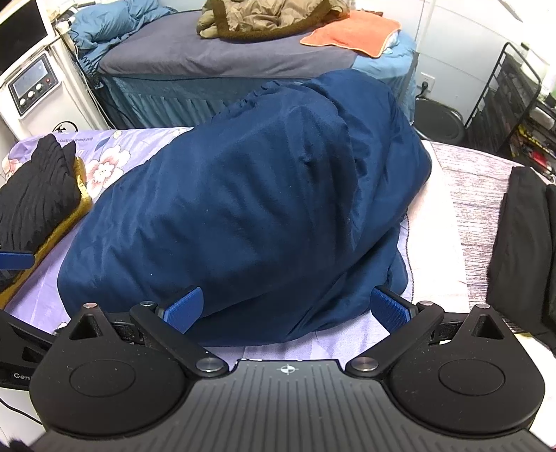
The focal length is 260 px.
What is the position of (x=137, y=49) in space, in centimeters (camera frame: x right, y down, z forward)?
(-66.9, -82.7, 90.0)

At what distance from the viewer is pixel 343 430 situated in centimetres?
3.7

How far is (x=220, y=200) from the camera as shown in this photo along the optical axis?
0.143 m

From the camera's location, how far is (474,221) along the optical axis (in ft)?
1.108

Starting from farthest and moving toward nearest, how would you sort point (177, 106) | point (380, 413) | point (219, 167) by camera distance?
point (177, 106) → point (219, 167) → point (380, 413)

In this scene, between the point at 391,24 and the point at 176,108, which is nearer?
the point at 391,24

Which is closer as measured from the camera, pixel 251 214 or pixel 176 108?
pixel 251 214

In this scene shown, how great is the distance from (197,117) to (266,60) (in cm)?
44.2

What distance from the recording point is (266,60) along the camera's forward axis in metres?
0.666

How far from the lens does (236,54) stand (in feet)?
2.296

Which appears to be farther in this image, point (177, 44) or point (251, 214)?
point (177, 44)

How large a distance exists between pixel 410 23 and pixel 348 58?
2.260 ft

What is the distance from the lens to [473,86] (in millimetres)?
888

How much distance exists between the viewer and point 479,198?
354 millimetres

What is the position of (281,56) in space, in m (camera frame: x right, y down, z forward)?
(0.007, -0.485, 0.643)

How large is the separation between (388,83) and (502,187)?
16.71 inches

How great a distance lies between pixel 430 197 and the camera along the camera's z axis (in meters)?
0.380

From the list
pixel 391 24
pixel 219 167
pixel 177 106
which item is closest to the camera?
pixel 219 167

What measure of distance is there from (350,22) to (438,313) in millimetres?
942

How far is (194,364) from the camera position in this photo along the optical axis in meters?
0.058

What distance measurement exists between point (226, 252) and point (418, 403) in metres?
0.128

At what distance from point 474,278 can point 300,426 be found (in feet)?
1.238

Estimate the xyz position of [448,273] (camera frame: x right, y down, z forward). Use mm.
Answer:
(240, 66, 312)
